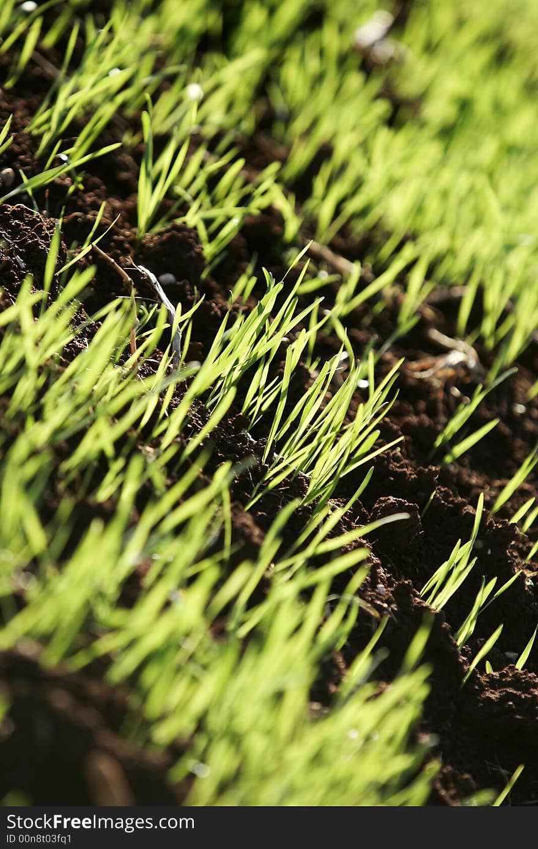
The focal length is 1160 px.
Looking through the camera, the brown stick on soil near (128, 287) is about 45cm away.
